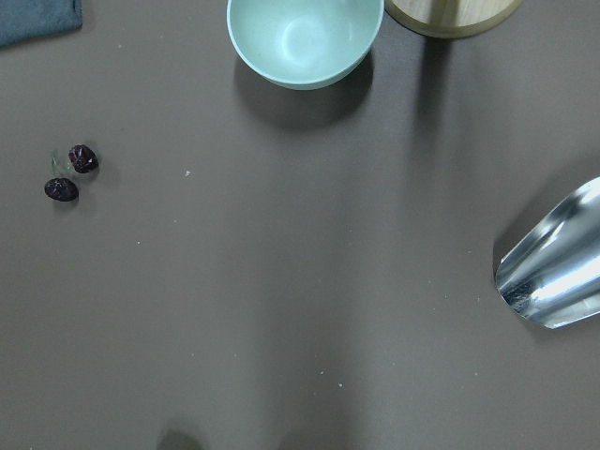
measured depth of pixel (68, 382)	16.7 inches
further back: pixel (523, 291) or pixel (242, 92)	pixel (242, 92)
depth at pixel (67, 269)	17.1 inches
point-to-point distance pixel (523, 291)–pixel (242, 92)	12.3 inches
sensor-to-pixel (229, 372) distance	15.8 inches
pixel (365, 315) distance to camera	15.3 inches
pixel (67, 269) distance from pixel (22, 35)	10.0 inches
